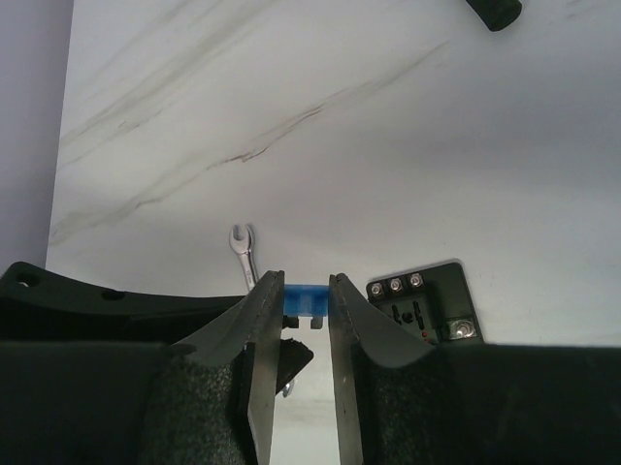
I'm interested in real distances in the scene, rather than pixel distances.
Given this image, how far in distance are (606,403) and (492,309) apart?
23.2 cm

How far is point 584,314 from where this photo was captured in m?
0.216

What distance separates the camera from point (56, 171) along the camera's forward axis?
57.4 centimetres

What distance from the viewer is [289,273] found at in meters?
0.329

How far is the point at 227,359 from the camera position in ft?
0.212

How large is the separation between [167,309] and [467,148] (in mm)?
205

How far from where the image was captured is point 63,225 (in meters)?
0.565

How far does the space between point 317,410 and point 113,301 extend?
21.3 cm

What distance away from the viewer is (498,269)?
0.240 metres

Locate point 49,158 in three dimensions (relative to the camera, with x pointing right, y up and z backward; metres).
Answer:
(-0.419, 0.122, -0.599)

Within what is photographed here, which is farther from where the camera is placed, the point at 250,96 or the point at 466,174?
the point at 250,96

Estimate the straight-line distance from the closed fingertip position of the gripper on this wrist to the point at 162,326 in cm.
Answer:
6.2

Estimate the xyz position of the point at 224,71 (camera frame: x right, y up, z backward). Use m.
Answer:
(-0.087, 0.161, -0.371)

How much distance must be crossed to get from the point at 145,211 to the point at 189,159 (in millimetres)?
97

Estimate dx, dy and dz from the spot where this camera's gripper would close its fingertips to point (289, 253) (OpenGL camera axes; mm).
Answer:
(-15, 2, -180)

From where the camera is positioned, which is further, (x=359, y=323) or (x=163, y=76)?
(x=163, y=76)

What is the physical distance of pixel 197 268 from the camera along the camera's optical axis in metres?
0.396

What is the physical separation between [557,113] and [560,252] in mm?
81

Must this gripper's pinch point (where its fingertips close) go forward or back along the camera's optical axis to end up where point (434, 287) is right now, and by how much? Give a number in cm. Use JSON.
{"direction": "forward", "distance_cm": 10.8}

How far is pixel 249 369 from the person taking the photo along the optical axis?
0.245 ft

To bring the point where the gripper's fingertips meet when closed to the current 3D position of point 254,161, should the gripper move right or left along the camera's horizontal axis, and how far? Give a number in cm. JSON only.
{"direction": "left", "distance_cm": 4.8}

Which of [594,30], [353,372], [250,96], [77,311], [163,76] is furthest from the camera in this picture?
[163,76]

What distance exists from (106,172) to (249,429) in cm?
50.7

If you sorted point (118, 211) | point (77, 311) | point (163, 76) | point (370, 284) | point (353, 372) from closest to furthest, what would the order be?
1. point (353, 372)
2. point (77, 311)
3. point (370, 284)
4. point (163, 76)
5. point (118, 211)

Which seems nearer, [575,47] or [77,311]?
[77,311]

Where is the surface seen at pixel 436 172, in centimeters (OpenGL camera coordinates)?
(8.4, 4.3, -26.0)

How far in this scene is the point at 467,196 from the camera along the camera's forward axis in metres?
0.250
